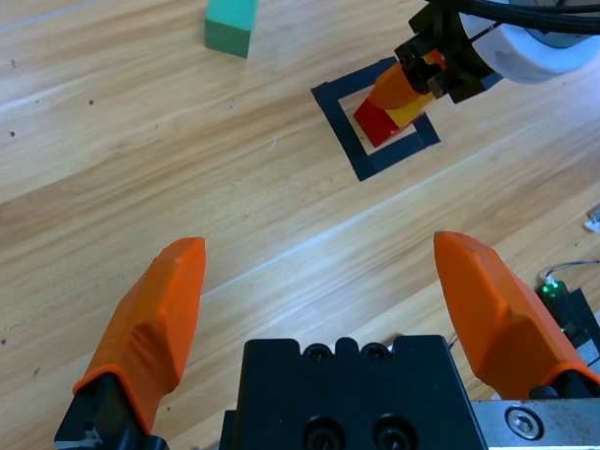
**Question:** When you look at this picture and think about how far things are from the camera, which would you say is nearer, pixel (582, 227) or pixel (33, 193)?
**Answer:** Pixel (33, 193).

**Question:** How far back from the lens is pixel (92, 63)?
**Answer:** 34.1 centimeters.

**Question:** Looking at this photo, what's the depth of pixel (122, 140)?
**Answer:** 33.5 centimeters.

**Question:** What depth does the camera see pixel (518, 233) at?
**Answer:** 40.2 centimeters.

